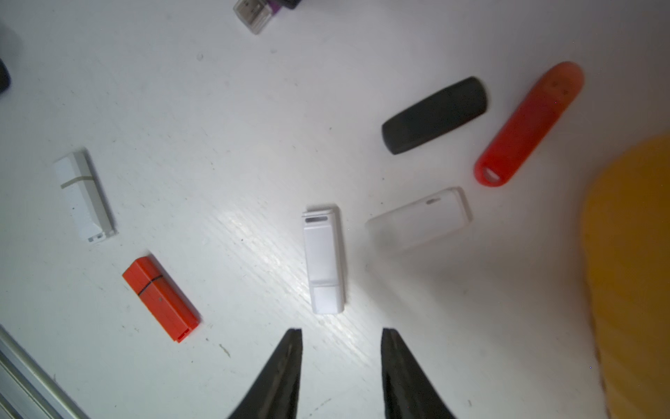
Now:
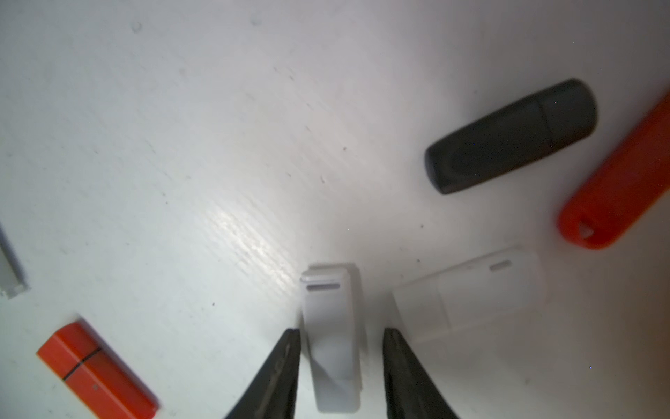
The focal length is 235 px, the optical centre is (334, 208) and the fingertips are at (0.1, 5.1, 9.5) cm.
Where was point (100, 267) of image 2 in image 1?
[166, 216]
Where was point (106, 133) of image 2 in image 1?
[176, 124]
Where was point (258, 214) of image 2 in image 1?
[273, 175]
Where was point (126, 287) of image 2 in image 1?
[182, 229]
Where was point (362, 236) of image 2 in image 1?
[342, 186]
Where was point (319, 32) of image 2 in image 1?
[313, 57]
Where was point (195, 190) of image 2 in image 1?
[233, 160]
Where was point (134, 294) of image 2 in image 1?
[188, 235]
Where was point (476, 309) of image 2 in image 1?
[421, 233]
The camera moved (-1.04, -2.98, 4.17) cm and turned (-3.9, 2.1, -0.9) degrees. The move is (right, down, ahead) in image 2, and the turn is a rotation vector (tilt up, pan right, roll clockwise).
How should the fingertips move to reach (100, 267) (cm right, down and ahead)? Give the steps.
Same point in image 1: (166, 216)
Lens distortion: small
Without the rotation = (166, 216) rotated by (3.9, -2.1, 0.9) degrees = (153, 197)
Disparity in y = 197 − 267 = -70 px
Pixels from centre = 197 − 208 = -11 px
Depth = (focal length × move down − pixels from centre × move ahead) ÷ disparity = (235 × (-2.98) − (-11) × 4.17) ÷ (-70) = (-700.3 − (-45.87)) ÷ (-70) = -654.43 ÷ (-70) = 9.3 cm
Right of the camera = (x − centre x) × depth ÷ focal length = (100 − 334) × 9.3 ÷ 235 = -9.3 cm
Down from the camera = (y − centre y) × depth ÷ focal length = (267 − 208) × 9.3 ÷ 235 = 2.3 cm
Offset = (right, down, depth) − fingertips = (-9.3, 2.3, 9.3) − (0.1, 5.1, 9.5) = (-9.4, -2.8, -0.2) cm
Is that point where the fingertips would close? no
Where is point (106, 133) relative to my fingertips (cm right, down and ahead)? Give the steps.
Same point in image 1: (176, 124)
Lens distortion: small
Without the rotation = (176, 124) rotated by (3.9, -2.1, 0.9) degrees = (160, 100)
Disparity in x = 160 − 106 = 54 px
Pixels from centre = 160 − 334 = -174 px
Depth = (focal length × move right − pixels from centre × move ahead) ÷ disparity = (235 × (-1.04) − (-174) × 4.17) ÷ 54 = (-244.4 − (-725.58)) ÷ 54 = 481.18 ÷ 54 = 8.9 cm
Right of the camera ≈ -8.7 cm
Down from the camera ≈ -2.7 cm
Offset = (right, down, depth) − fingertips = (-8.7, -2.7, 8.9) − (0.1, 5.1, 9.5) = (-8.8, -7.8, -0.6) cm
Is that point where the fingertips would close? no
